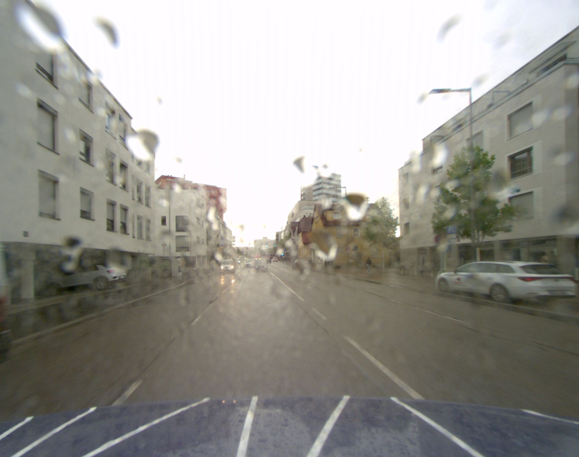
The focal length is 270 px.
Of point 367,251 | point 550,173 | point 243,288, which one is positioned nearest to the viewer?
point 243,288

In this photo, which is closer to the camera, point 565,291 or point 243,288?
point 565,291

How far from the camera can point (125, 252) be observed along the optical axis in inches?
624

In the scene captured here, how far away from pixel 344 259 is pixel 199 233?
22.7 meters

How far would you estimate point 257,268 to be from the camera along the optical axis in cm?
3129

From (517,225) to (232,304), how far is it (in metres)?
21.8

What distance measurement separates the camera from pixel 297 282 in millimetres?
17822

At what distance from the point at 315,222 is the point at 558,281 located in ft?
132

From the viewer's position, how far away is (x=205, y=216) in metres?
43.4

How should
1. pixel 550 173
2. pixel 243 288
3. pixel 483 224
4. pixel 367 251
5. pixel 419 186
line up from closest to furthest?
pixel 243 288
pixel 483 224
pixel 550 173
pixel 419 186
pixel 367 251

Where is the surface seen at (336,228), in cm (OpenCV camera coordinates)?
(700, 22, 4374)

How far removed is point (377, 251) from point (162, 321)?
135 ft

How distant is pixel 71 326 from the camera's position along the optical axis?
6168 mm

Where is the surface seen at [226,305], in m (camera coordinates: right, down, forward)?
(-2.31, 2.80, 9.38)

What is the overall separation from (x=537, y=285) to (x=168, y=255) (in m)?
36.2

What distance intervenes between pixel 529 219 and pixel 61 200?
27.7m

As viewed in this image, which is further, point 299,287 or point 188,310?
point 299,287

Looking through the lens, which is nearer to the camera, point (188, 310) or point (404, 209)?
point (188, 310)

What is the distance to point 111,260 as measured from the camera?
1670 cm

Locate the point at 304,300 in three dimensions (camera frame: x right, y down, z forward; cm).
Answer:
(53, 279, 1028)

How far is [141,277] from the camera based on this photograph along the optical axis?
682 inches

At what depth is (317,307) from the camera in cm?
890

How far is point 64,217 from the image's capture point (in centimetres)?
1078
